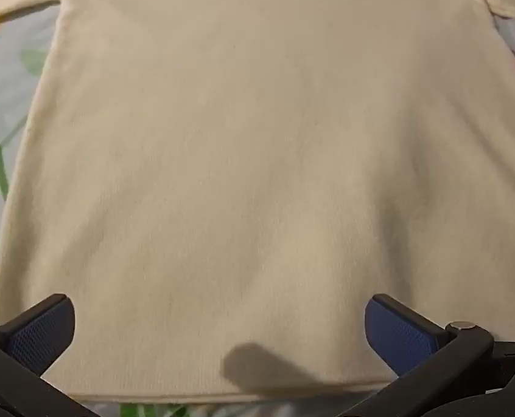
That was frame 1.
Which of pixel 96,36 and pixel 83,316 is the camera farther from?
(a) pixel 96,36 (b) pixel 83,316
a

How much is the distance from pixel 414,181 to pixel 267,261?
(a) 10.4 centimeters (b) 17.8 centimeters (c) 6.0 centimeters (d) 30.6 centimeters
a

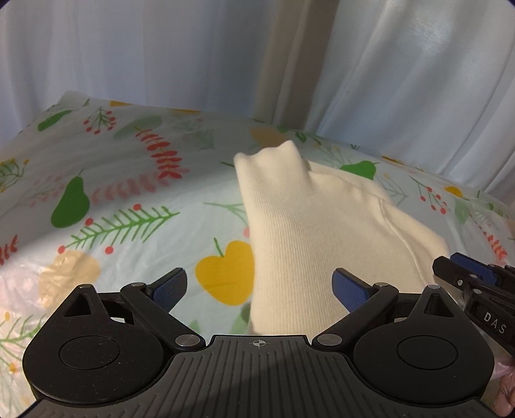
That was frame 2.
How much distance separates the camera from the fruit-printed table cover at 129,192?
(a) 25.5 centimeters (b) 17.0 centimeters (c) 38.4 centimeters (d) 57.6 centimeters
a

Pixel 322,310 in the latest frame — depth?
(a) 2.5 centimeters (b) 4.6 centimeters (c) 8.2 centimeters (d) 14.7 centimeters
d

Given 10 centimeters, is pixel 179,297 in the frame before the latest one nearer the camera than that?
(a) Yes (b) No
b

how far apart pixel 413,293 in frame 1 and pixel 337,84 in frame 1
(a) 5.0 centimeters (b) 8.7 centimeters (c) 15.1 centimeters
c

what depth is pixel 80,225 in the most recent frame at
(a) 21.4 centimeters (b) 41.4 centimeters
a

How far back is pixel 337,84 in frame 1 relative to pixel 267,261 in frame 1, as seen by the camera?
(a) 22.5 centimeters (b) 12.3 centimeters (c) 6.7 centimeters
c

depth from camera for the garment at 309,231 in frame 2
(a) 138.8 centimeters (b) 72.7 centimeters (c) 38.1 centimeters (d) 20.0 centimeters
d

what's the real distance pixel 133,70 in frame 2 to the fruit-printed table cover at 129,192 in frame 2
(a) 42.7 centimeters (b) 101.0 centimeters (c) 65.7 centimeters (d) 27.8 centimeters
d

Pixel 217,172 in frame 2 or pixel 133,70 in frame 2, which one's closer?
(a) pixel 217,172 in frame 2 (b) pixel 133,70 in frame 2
a

